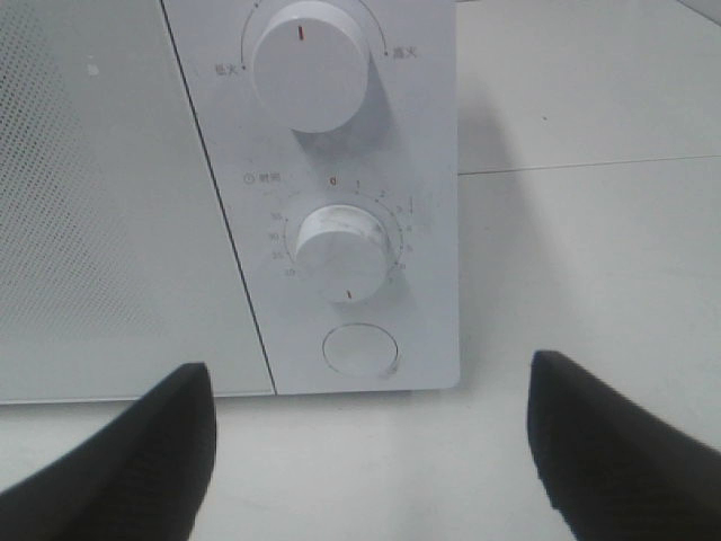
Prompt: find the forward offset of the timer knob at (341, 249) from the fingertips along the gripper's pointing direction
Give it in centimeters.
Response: approximately 9.7 cm

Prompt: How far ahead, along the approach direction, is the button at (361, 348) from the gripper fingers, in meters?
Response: approximately 0.130 m

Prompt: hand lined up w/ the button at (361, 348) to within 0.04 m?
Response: no

